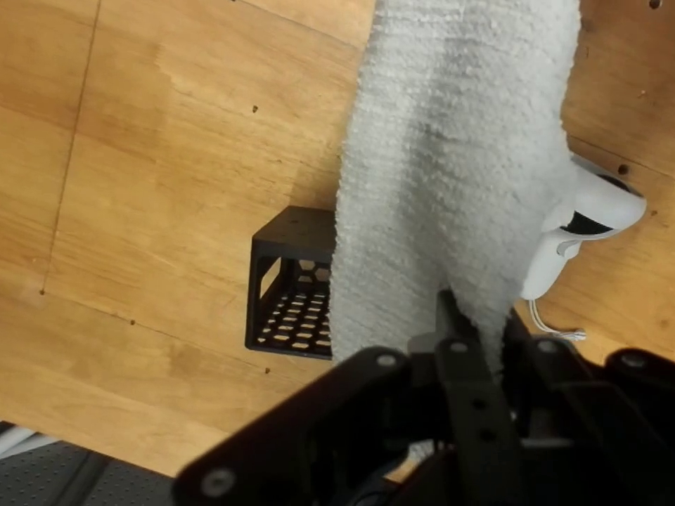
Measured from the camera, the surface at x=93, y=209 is 47.9cm away.
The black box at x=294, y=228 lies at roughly 37.7cm from the camera.
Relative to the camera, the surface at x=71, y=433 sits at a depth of 53.9cm.
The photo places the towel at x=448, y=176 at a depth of 16.2cm.
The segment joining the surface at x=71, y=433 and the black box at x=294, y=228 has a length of 34.7cm.
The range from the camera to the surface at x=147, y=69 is 44.4cm.
